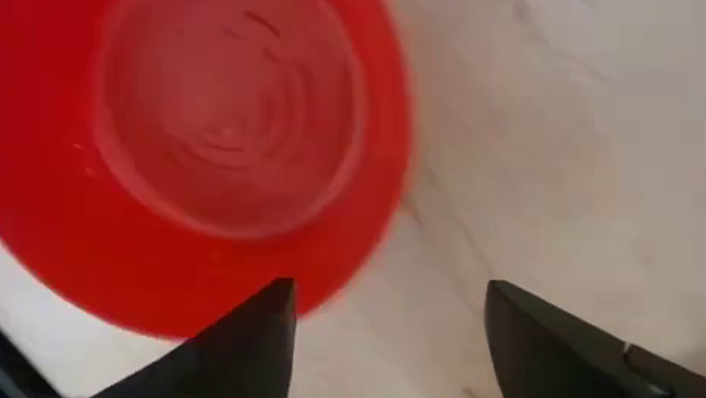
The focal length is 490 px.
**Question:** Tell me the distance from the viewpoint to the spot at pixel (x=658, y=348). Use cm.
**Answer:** 16.3

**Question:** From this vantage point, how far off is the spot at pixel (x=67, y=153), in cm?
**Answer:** 15.2

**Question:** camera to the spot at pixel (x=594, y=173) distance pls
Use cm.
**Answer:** 14.9

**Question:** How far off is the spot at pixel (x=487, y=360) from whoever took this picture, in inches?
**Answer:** 6.9

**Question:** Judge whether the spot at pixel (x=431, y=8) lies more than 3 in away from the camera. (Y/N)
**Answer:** Y

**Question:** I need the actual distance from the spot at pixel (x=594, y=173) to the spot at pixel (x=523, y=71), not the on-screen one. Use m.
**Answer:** 0.038

